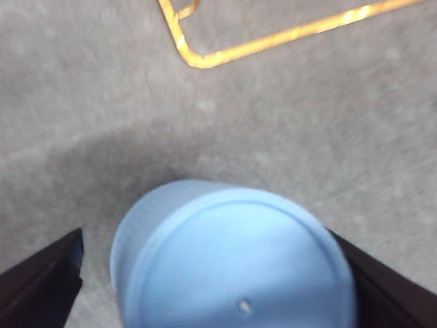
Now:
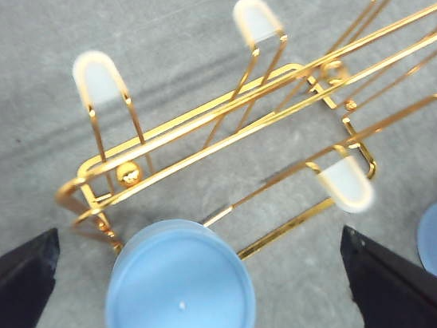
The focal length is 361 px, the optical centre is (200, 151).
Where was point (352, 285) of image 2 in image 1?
on the gripper
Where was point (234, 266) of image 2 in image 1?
moved
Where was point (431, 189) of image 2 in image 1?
out of view
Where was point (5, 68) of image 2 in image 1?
out of view
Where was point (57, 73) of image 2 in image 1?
out of view
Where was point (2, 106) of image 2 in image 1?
out of view
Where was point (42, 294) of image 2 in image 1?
on the gripper
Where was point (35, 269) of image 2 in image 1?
on the gripper
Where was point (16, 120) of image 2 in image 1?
out of view
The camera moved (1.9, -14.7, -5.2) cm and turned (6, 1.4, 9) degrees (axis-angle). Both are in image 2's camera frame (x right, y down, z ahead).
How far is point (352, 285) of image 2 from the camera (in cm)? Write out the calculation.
In image 1: it moves with the camera, so can't triangulate
Depth ≈ 10.6 cm
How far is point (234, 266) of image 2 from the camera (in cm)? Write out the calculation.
In image 1: it moved, so can't triangulate
Depth ≈ 14.1 cm
